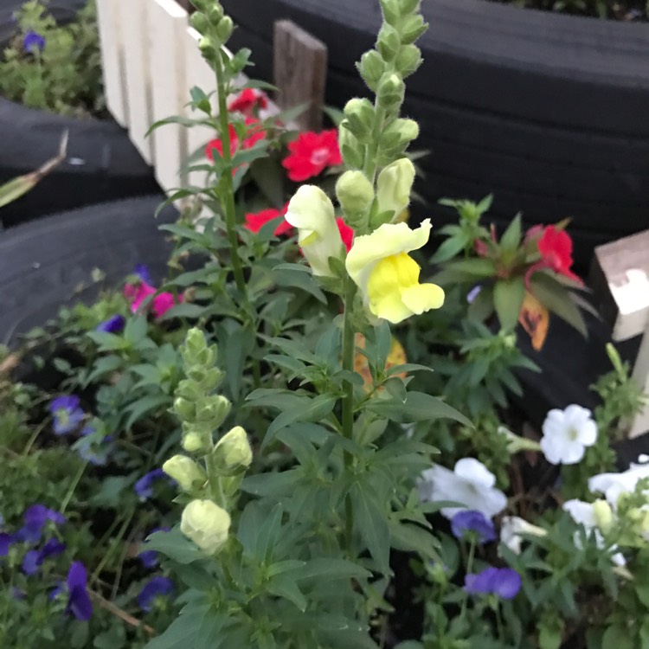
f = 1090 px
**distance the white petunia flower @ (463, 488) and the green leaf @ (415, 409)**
24.9 cm

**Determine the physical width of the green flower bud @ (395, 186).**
1.3 cm

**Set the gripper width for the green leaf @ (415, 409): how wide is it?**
1.2 cm

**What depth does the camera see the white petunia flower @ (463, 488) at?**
68.5 cm

